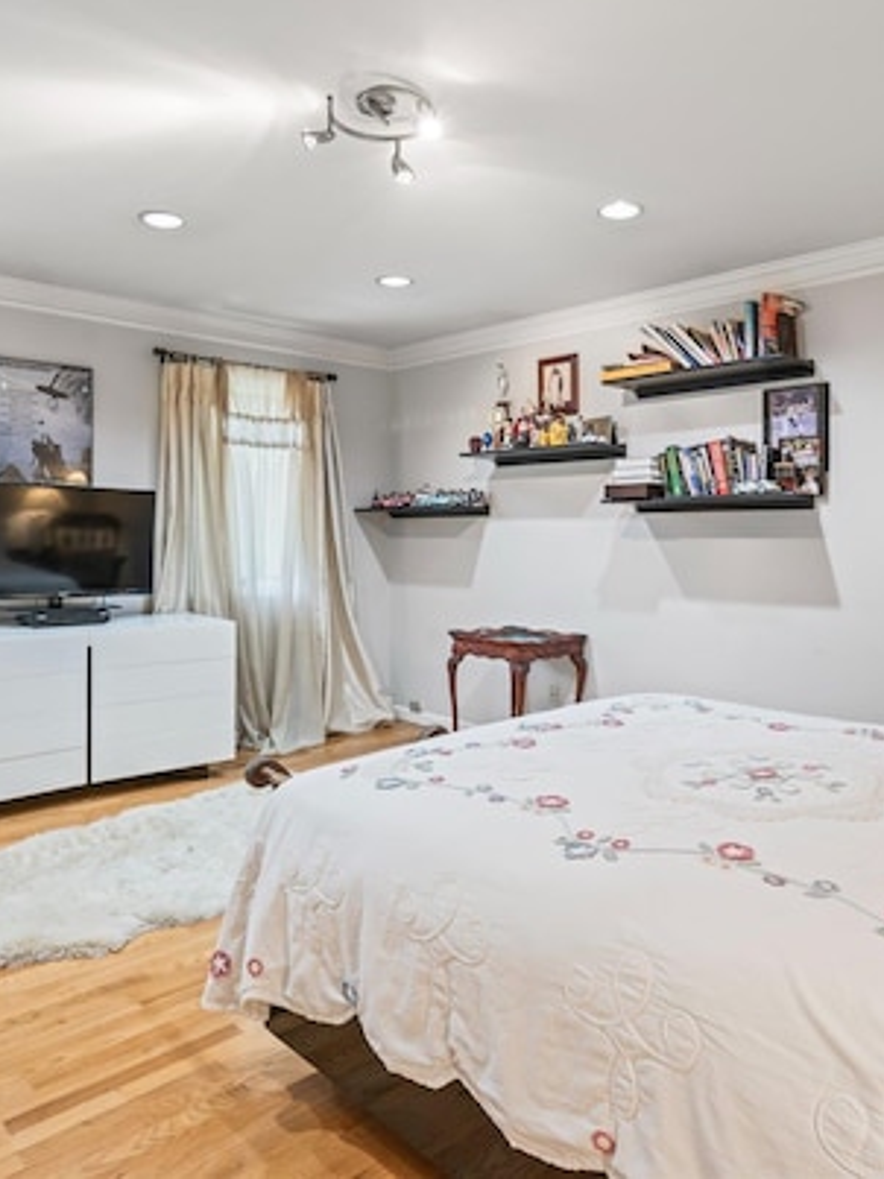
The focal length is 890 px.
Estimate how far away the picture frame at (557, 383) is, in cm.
477.3
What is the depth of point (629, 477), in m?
4.25
